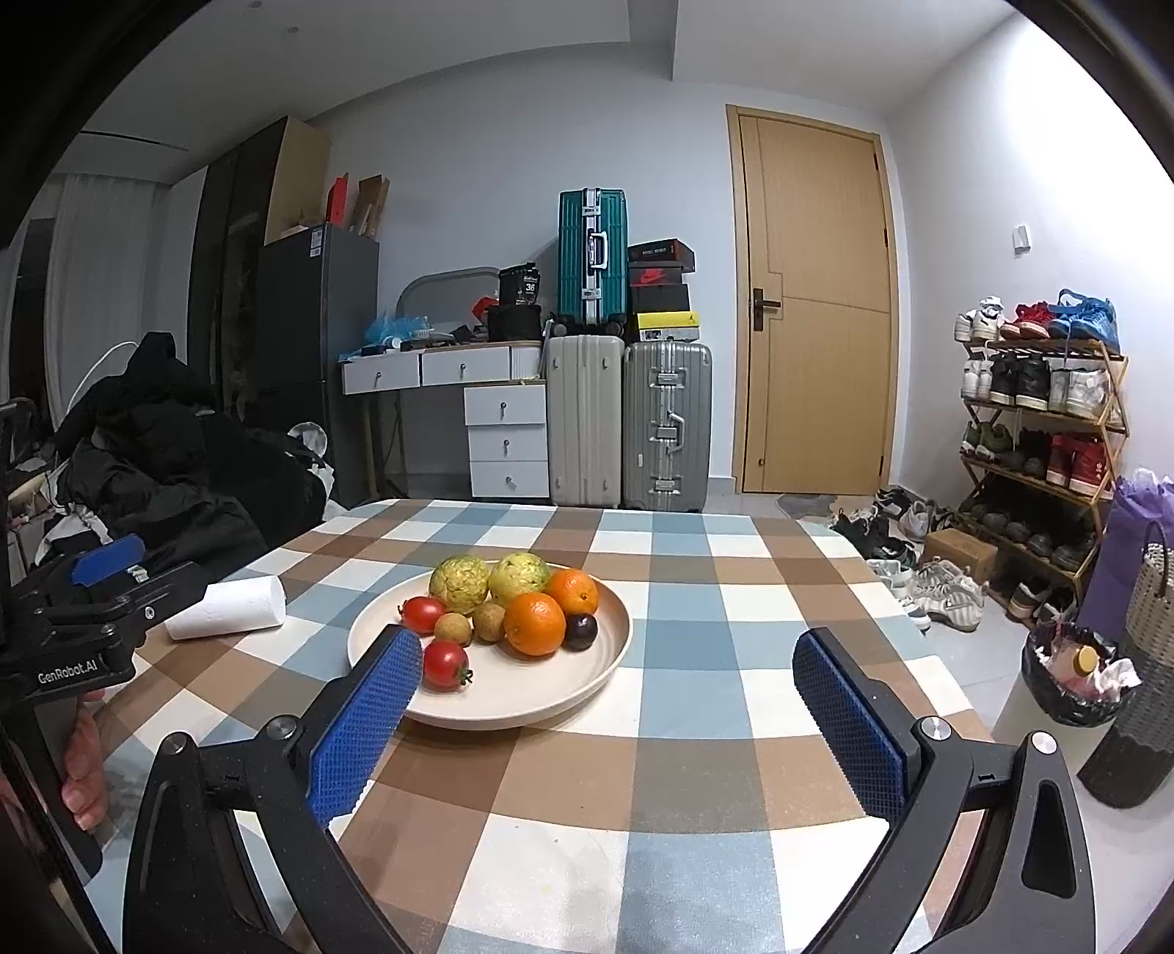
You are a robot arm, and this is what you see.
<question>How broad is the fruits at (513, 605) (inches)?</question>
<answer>~1.6 inches.</answer>
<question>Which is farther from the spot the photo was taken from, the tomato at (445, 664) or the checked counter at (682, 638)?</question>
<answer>The checked counter.</answer>
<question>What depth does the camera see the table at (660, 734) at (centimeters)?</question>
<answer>~22.6 centimeters.</answer>
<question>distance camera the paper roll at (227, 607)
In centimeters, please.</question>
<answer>~26.3 centimeters.</answer>
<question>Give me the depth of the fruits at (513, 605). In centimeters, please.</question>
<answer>~28.5 centimeters.</answer>
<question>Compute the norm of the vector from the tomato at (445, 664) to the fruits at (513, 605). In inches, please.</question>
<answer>~2.4 inches.</answer>
